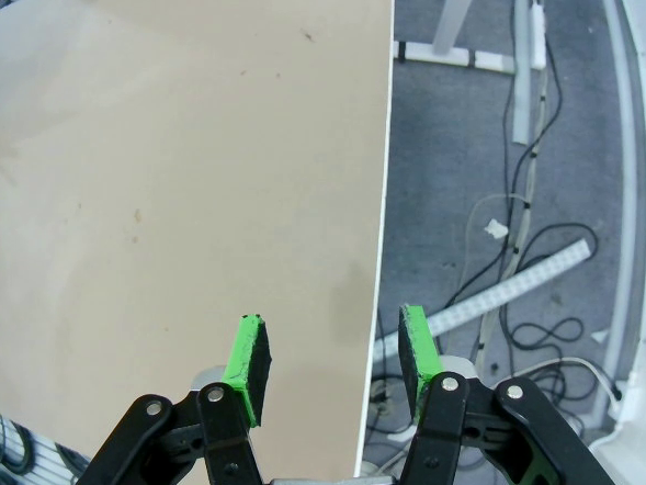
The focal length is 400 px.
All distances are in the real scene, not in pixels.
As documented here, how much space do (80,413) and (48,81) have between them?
0.39 m

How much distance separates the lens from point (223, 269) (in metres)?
0.34

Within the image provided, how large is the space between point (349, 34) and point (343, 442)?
36.4cm

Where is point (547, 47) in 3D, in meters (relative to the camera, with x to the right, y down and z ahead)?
(0.775, -0.674, 1.104)

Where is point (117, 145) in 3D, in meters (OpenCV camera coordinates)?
(-0.202, -0.096, 0.349)

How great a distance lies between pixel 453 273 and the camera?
1162 millimetres

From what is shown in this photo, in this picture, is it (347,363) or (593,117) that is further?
(593,117)

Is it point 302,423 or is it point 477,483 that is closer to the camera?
point 302,423

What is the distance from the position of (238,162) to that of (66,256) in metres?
0.22

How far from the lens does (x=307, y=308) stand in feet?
1.08

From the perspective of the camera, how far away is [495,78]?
1134mm

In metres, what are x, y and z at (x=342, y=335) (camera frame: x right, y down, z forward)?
(0.016, 0.077, 0.325)

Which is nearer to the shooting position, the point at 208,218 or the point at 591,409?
the point at 208,218

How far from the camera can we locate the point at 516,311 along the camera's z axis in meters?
1.14

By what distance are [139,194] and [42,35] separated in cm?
28.7

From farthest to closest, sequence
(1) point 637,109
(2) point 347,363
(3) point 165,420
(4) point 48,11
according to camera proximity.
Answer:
1. (1) point 637,109
2. (4) point 48,11
3. (2) point 347,363
4. (3) point 165,420

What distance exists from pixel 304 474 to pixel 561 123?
4.167 ft

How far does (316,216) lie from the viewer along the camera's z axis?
0.33m

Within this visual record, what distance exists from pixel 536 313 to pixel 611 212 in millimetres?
437

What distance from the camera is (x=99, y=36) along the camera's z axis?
35.3cm

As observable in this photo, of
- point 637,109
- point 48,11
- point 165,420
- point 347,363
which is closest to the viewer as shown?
point 165,420

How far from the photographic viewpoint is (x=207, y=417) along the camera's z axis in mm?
90

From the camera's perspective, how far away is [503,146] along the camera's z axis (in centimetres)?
113.6
